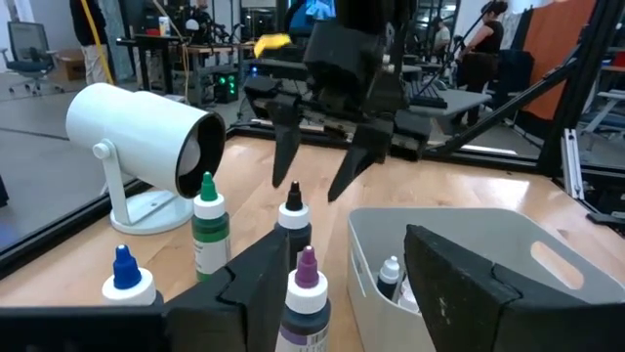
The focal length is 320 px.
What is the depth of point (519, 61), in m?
2.932
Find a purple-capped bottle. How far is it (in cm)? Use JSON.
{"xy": [303, 335], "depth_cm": 19.0}
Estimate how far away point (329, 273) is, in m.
0.350
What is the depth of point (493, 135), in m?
3.073
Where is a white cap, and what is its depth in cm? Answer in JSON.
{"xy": [389, 272], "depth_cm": 27.5}
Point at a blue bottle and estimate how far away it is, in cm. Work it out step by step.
Pixel: (294, 219)
Opposite edges: (275, 228), (308, 223)
Size in pixels = √((308 - 275)² + (228 - 223)²) = 33 px
True size ≈ 3.0 cm
Distance from the camera = focal length × true size / size in pixels = 320 × 3.0 / 33 = 29.1 cm
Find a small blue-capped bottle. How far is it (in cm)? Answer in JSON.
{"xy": [129, 288], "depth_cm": 18.5}
